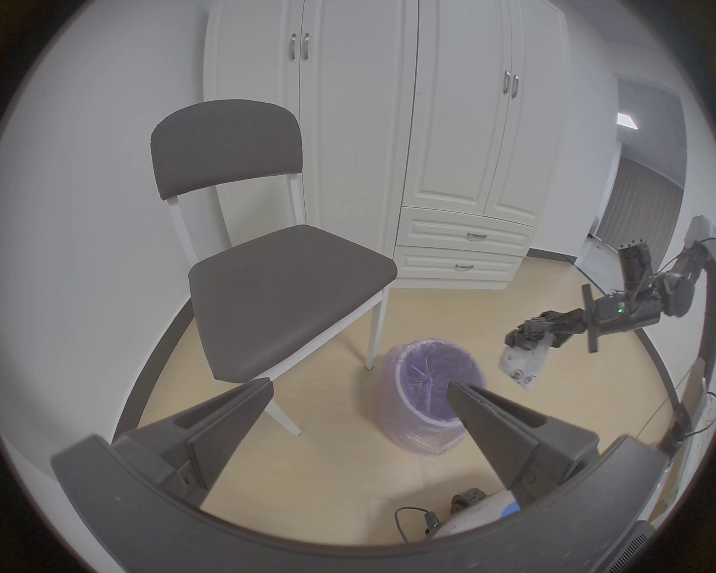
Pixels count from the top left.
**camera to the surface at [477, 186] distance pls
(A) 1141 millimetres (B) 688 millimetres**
(B) 688 millimetres

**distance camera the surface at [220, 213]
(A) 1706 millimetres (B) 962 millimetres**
(B) 962 millimetres

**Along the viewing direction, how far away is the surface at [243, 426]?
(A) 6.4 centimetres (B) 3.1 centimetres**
(A) 6.4 centimetres

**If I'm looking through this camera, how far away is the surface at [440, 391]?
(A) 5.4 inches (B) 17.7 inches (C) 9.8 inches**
(B) 17.7 inches

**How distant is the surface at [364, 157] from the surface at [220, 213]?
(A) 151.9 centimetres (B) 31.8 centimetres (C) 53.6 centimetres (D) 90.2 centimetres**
(D) 90.2 centimetres

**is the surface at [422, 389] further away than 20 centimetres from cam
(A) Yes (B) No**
(A) Yes

